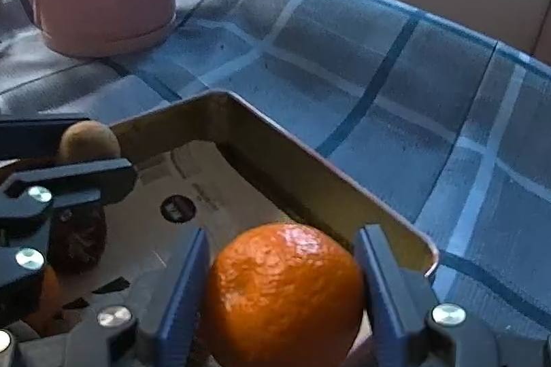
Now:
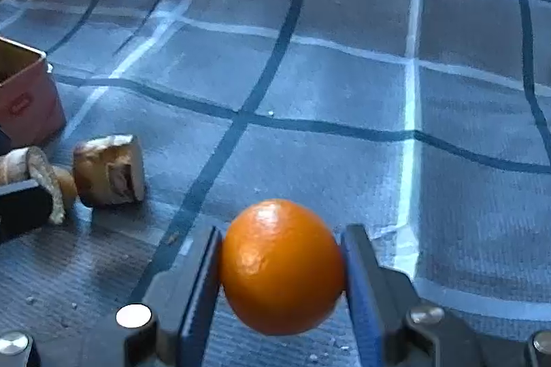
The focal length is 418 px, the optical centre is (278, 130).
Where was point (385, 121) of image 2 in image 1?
out of view
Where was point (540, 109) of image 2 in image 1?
out of view
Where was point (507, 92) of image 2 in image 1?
out of view
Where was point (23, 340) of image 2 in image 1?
on the gripper
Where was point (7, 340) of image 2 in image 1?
on the gripper
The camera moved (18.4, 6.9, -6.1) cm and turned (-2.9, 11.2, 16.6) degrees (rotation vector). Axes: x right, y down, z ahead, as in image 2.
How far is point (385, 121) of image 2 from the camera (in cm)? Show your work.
Same point in image 1: out of view, so can't triangulate
Estimated depth ≈ 25.2 cm
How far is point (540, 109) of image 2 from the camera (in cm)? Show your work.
Same point in image 1: out of view, so can't triangulate
Estimated depth ≈ 27.5 cm
